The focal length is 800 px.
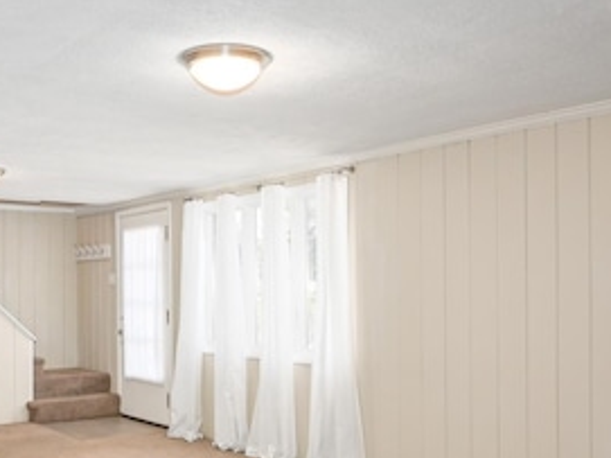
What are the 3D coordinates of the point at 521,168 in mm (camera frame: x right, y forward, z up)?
(1236, 4825, 340)

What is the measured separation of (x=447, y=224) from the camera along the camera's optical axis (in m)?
5.19

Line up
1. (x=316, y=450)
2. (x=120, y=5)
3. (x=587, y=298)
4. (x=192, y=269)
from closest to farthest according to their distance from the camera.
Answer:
1. (x=120, y=5)
2. (x=587, y=298)
3. (x=316, y=450)
4. (x=192, y=269)

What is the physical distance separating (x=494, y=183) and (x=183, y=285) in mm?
3278

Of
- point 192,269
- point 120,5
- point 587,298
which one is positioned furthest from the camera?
point 192,269

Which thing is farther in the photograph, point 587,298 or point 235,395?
point 235,395

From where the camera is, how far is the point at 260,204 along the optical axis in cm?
650

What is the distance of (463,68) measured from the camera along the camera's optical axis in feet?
12.2

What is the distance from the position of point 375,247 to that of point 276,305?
1013 mm

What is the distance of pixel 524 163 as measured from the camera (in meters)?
4.82

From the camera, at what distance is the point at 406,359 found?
539cm

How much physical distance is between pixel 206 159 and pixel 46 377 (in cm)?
386

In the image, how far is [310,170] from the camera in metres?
6.14

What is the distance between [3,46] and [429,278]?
3109mm

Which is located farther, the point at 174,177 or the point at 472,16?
the point at 174,177

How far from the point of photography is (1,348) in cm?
780

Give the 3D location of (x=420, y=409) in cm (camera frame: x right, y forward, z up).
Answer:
(75, 529, -120)

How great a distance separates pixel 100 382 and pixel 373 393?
402 cm

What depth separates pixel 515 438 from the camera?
15.6ft

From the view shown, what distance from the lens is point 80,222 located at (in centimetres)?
934

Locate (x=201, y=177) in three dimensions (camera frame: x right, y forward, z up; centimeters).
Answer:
(-87, 660, 42)

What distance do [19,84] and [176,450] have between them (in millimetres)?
3795
